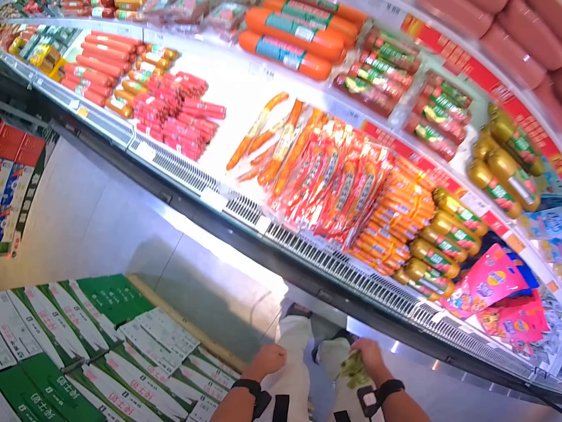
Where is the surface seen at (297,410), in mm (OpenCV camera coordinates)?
(44, 452, 457)

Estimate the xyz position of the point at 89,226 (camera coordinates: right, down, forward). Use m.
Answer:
(-1.199, 0.096, 1.289)

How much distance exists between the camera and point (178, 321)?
1.076m

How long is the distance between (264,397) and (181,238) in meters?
0.894

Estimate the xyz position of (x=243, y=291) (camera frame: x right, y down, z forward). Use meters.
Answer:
(-0.173, 0.375, 1.162)

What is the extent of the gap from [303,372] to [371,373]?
0.745ft

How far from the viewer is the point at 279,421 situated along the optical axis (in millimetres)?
410

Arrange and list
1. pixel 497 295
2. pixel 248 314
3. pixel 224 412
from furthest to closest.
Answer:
pixel 248 314 → pixel 497 295 → pixel 224 412

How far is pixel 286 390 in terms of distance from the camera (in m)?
0.507

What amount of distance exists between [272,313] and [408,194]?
845 millimetres

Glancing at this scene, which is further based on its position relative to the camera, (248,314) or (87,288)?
(248,314)

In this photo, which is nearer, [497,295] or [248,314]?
[497,295]

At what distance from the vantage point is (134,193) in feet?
3.924

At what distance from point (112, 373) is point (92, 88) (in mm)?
1178

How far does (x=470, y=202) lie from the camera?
1.730 feet

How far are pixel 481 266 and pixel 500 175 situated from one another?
0.366m

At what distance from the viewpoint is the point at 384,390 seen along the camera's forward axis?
0.409m

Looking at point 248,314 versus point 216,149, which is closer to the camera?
point 216,149

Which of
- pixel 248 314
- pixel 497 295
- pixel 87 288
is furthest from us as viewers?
pixel 248 314

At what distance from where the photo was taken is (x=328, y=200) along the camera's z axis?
2.456 ft

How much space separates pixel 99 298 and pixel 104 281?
0.424 ft

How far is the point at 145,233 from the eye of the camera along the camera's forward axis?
1200mm

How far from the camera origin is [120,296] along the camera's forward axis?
0.922 m
